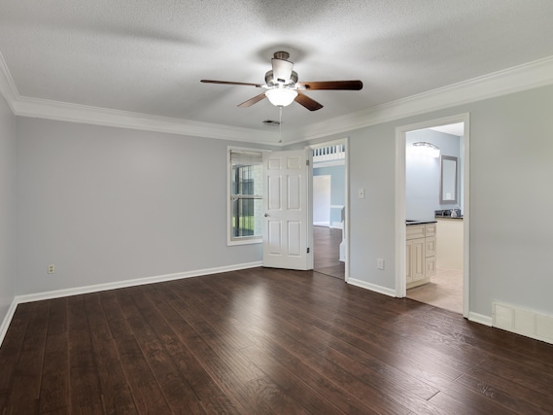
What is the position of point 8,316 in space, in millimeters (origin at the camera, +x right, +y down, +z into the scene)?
(-2686, 1090, 3006)

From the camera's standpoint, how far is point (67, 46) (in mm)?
2303

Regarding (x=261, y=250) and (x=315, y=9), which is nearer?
(x=315, y=9)

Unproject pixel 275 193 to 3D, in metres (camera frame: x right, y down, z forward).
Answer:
(-0.02, -0.23, 5.21)

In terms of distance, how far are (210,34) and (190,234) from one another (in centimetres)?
314

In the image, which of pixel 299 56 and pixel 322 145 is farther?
pixel 322 145

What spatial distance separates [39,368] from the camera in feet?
7.22

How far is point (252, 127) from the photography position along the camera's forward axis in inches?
198

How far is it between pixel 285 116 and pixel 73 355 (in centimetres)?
359

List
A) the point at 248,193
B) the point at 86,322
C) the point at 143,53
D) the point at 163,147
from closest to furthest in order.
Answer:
the point at 143,53
the point at 86,322
the point at 163,147
the point at 248,193

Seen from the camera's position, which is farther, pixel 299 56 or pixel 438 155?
pixel 438 155

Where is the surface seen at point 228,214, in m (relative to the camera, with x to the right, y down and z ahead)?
(-0.80, 0.11, 5.04)

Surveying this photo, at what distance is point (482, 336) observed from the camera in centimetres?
272

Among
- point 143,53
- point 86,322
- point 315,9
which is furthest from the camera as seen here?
point 86,322

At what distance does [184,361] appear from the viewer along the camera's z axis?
7.59 feet

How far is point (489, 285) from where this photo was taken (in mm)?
2985

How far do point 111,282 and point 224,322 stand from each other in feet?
6.60

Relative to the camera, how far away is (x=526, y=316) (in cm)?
273

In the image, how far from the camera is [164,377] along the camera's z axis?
210cm

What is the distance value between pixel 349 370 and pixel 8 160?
149 inches

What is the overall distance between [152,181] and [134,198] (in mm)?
344

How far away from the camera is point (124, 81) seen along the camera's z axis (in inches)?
118

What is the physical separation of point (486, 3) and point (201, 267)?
4408 millimetres
